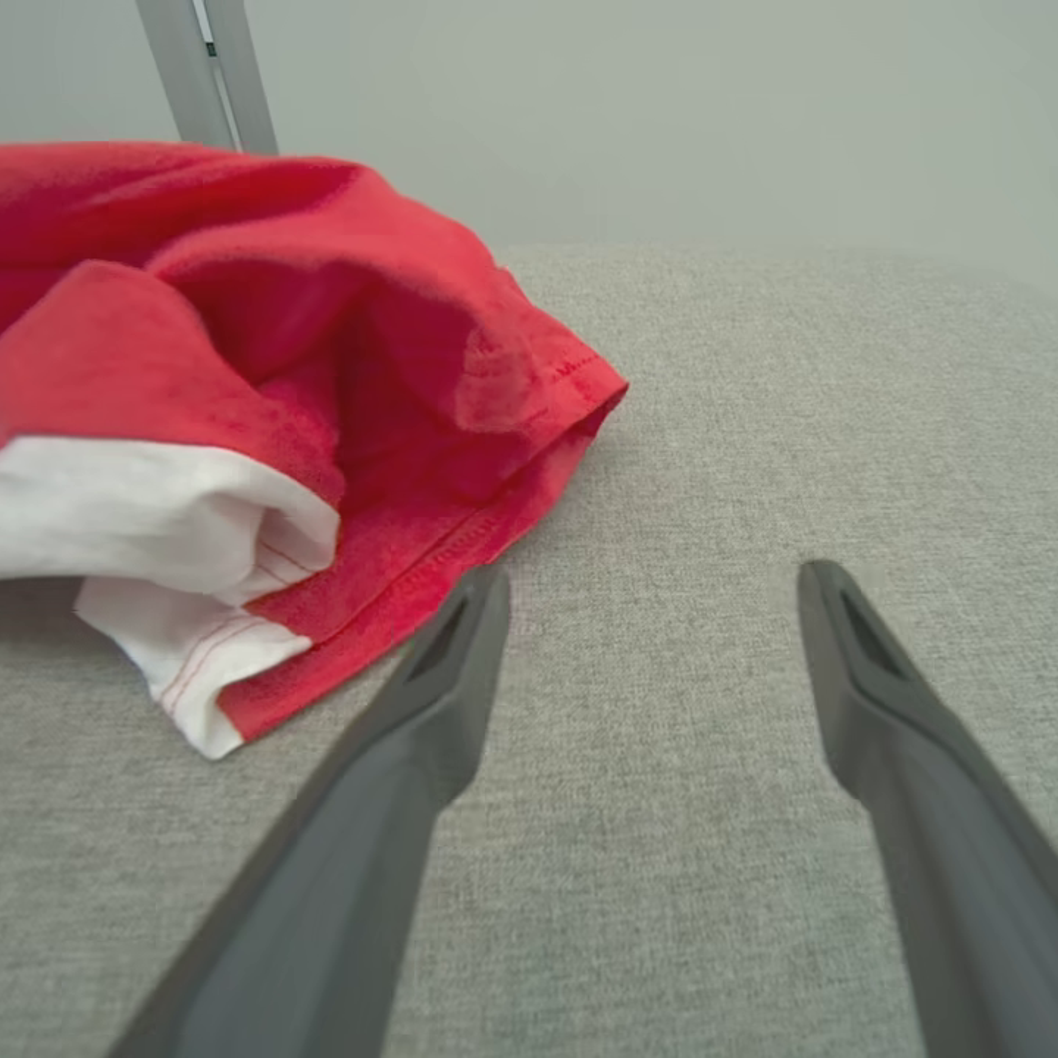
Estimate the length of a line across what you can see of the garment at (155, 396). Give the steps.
True span: about 11.7 cm
Edges: (155, 144), (155, 700)
Span in pixels = 700 - 144 = 556 px
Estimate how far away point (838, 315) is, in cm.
31.8
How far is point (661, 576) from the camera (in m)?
0.193
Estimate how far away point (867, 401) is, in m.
0.264
